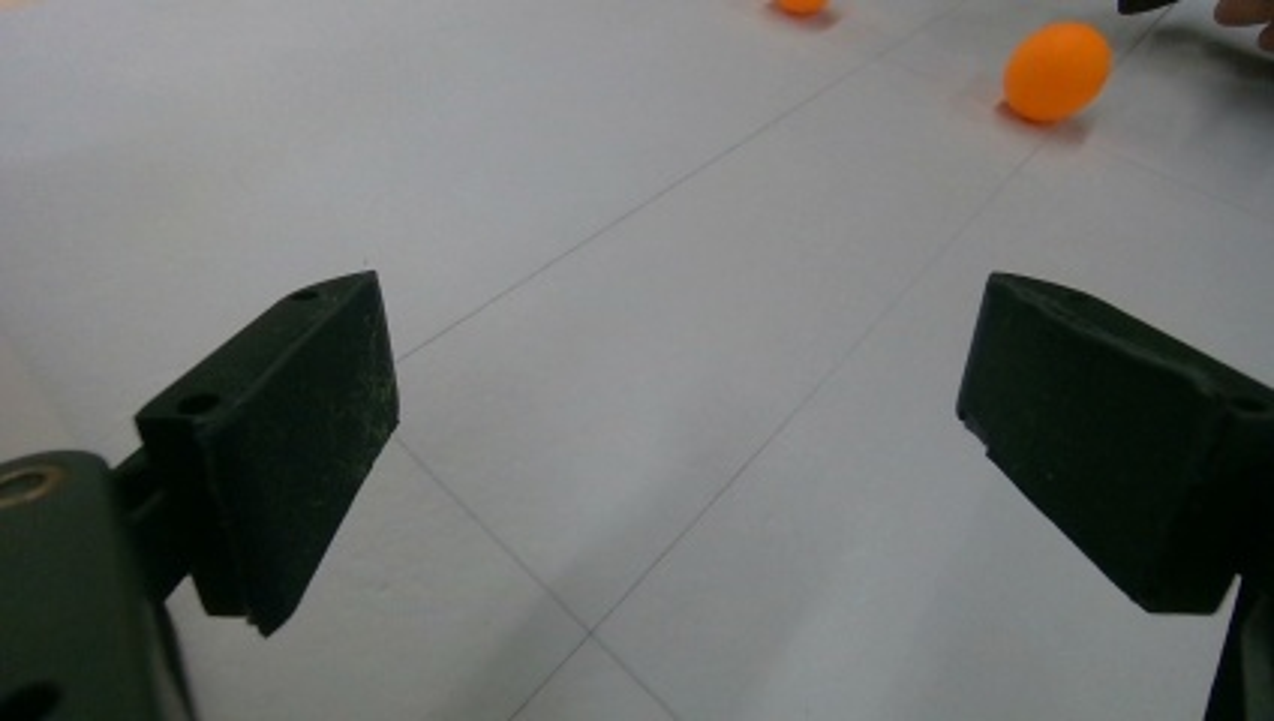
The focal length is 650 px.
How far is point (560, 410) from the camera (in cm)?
17.8
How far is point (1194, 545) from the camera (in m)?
0.066
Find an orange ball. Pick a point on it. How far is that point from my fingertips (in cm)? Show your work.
Where the fingertips would meet: pixel (664, 332), depth ≈ 10.8 cm
Orange ball: pixel (1059, 64), depth ≈ 27.6 cm
Forward = object depth - fingertip depth = 27.6 - 10.8 = 16.8 cm
Right of the fingertips ≈ 17.6 cm
Down from the fingertips ≈ -12.2 cm
Distance = √(forward² + right² + down²) = √(16.8² + 17.6² + (-12.2)²) = 27.2 cm
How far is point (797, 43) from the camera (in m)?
0.336
